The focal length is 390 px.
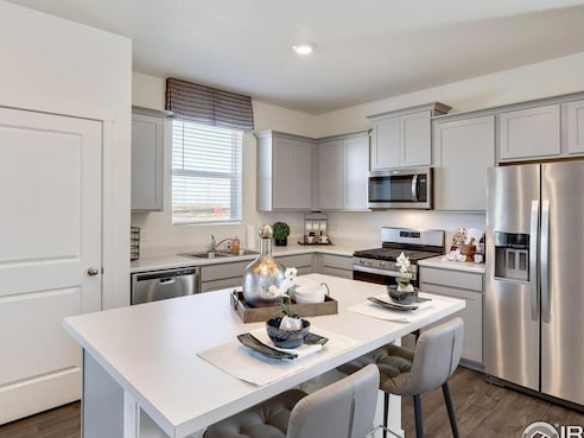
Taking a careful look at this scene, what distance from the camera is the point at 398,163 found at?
13.3 feet

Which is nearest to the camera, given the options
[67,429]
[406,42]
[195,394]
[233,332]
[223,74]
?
[195,394]

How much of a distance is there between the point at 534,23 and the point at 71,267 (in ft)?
11.7

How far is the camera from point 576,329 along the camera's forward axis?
263 centimetres

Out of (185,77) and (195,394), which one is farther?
(185,77)

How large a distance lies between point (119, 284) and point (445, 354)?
2.27 metres

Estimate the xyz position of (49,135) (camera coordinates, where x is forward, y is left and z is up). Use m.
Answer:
(2.54, 1.57, 0.54)

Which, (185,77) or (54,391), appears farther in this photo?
(185,77)

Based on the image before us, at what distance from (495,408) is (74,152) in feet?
10.9

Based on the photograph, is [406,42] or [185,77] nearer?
[406,42]

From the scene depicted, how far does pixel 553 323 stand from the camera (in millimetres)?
2720

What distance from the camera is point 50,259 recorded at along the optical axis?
8.42 ft

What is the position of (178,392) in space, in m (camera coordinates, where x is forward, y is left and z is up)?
(1.06, 0.31, -0.47)

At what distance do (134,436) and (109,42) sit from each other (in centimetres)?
261

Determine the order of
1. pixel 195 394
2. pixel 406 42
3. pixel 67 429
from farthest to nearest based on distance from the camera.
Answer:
pixel 406 42
pixel 67 429
pixel 195 394

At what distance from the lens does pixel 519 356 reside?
2.88 meters

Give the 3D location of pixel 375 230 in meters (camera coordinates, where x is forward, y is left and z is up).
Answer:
(4.71, -0.99, -0.14)

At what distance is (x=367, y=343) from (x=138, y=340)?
85cm

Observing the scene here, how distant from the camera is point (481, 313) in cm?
318

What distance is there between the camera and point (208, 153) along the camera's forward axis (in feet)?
14.1

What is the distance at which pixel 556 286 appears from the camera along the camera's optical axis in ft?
8.87

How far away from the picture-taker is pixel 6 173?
7.84ft

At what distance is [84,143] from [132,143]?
0.61 meters
